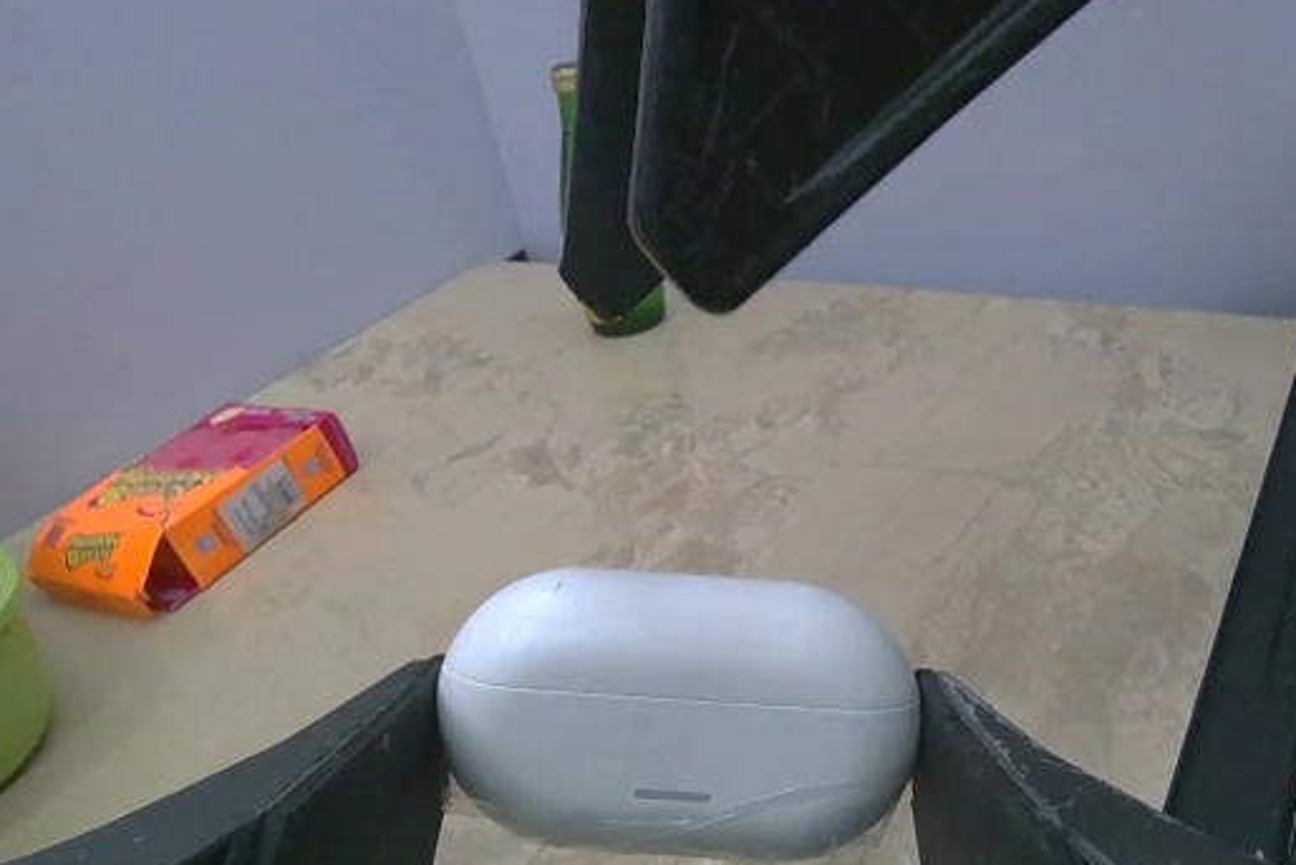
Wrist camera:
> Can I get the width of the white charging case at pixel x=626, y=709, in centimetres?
Approximately 3.7 centimetres.
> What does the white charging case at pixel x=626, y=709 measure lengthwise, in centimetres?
close to 6.4 centimetres
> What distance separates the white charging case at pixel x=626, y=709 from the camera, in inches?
Close to 5.0 inches.
